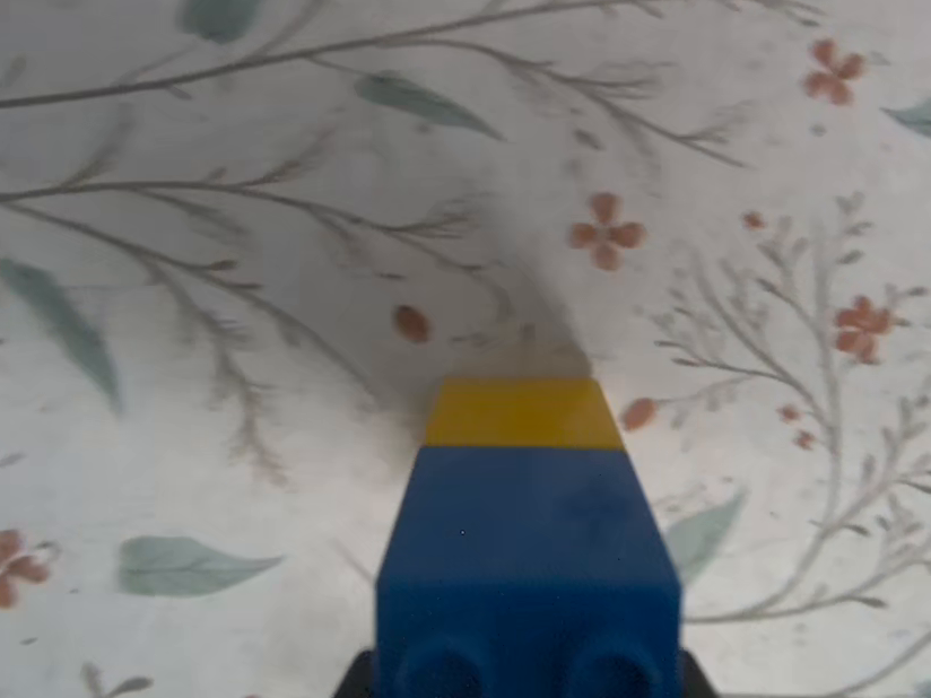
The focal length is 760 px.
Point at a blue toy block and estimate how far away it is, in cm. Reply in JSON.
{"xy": [528, 622], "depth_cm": 7.8}
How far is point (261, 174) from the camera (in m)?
0.145
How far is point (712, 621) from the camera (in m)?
0.163
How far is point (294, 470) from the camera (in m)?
0.151
